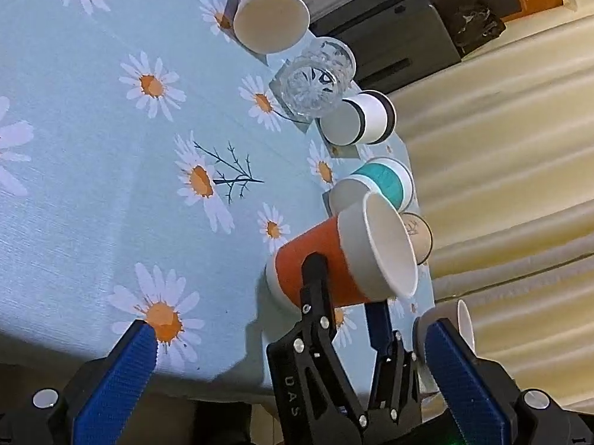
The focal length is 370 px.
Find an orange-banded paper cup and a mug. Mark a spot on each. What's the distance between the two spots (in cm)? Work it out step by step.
Orange-banded paper cup: at (365, 245), depth ≈ 21.1 cm
Mug: at (385, 176), depth ≈ 37.7 cm
Difference in the image plane ≈ 8.4 cm
Depth difference = 37.7 - 21.1 = 16.6 cm
Straight-line distance = √(difference in the image plane² + depth difference²) = √(8.4² + 16.6²) = 18.6 cm
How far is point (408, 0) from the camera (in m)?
1.057
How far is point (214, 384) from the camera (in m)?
0.200
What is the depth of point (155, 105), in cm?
22.3
